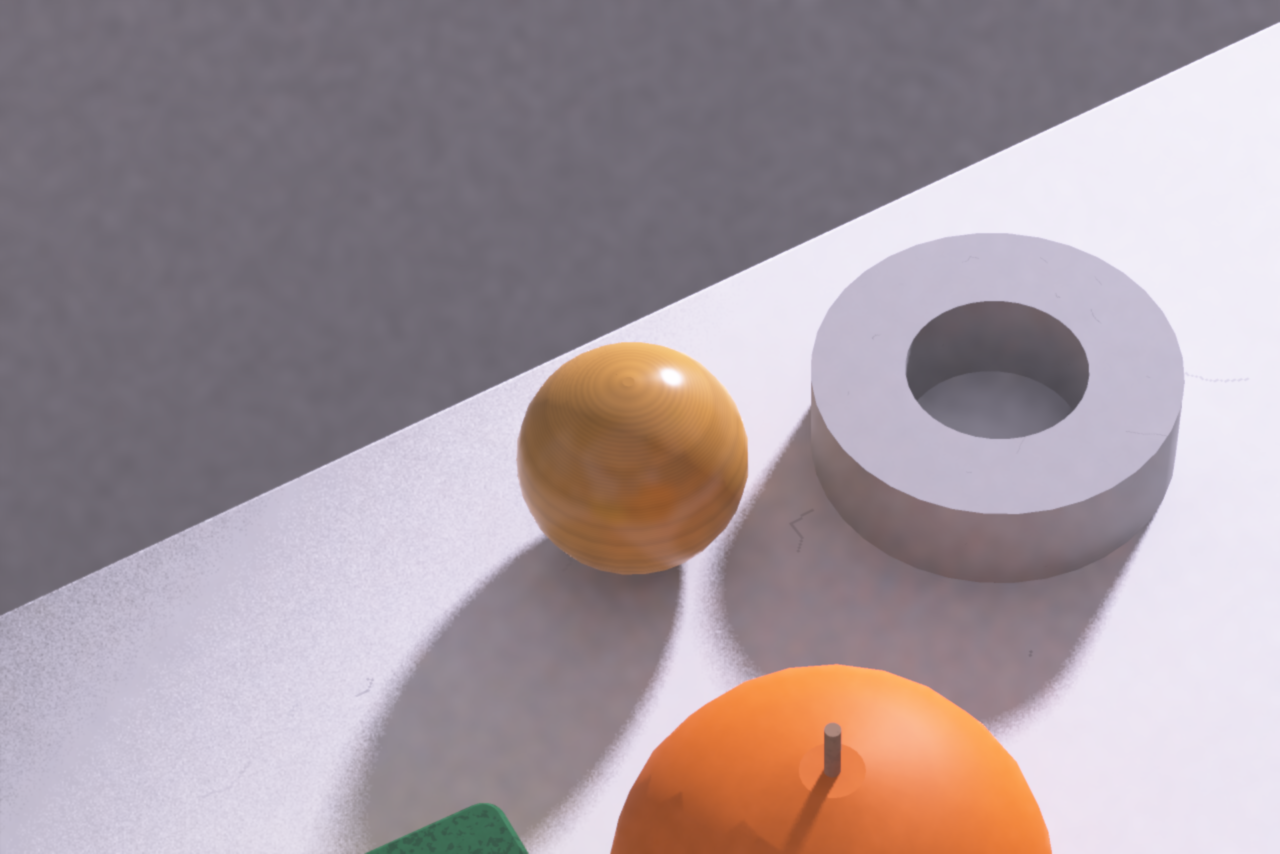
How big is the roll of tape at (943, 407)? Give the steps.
Real size ≈ 6.4 cm
Edges: (811, 407), (1181, 407)
Size in pixels = 1181 − 811 = 370 px
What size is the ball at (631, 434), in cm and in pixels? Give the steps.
Real size ≈ 3.9 cm
Edges: (631, 342), (631, 573)
Size in pixels = 573 − 342 = 231 px
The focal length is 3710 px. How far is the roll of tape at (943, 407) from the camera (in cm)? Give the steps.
Distance from the camera = focal length × real size ÷ size in pixels = 3710 × 6.4 ÷ 370 = 64.2 cm
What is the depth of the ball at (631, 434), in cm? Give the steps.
Distance from the camera = focal length × real size ÷ size in pixels = 3710 × 3.9 ÷ 231 = 62.6 cm
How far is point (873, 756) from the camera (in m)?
0.541
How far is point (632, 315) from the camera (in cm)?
119.6
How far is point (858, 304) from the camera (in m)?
0.656
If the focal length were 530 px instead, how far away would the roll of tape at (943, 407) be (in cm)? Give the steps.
Distance from the camera = focal length × real size ÷ size in pixels = 530 × 6.4 ÷ 370 = 9.2 cm
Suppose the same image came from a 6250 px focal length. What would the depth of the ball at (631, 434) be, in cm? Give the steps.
Distance from the camera = focal length × real size ÷ size in pixels = 6250 × 3.9 ÷ 231 = 105.5 cm
